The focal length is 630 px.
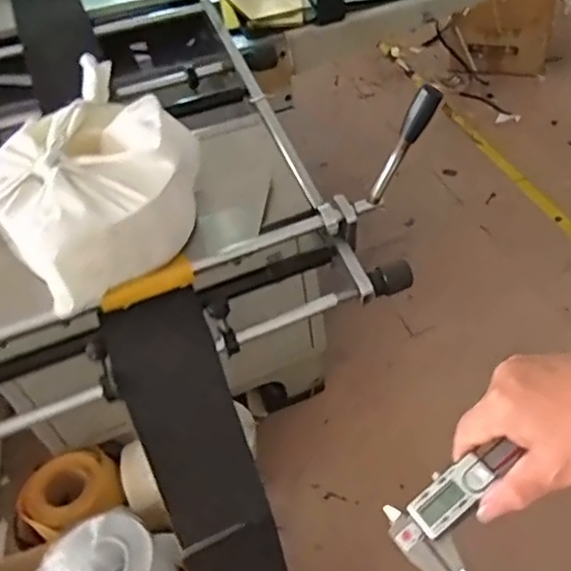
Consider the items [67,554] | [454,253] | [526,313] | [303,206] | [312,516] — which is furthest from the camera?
[454,253]

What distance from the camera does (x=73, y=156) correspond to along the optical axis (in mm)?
536

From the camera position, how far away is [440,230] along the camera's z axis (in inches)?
73.06

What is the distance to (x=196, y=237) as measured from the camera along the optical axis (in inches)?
22.96

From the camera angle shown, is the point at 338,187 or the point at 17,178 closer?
the point at 17,178

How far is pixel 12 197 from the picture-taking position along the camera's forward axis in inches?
20.27

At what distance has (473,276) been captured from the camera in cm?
171.8

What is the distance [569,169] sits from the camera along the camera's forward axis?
6.718ft

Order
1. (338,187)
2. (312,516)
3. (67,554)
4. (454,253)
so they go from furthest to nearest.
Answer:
(338,187)
(454,253)
(312,516)
(67,554)

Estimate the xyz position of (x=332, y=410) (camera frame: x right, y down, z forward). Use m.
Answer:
(0.119, 0.296, 1.509)

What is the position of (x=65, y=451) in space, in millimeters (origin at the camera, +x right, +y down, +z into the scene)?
(-409, 313, 1269)

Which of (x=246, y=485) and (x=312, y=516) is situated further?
(x=312, y=516)

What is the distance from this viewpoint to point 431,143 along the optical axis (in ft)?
6.789

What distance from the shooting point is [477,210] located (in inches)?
75.05

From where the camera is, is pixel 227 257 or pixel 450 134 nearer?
pixel 227 257

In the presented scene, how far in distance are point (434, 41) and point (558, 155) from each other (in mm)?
686

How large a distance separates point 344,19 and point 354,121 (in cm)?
127.1

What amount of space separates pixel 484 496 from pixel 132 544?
2.242ft

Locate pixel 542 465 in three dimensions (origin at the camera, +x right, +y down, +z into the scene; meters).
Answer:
(0.163, 0.113, 0.383)

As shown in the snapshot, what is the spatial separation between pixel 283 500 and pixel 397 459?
272mm

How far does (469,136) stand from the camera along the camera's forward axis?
2130mm

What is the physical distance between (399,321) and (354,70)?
1239mm

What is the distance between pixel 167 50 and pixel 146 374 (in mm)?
505
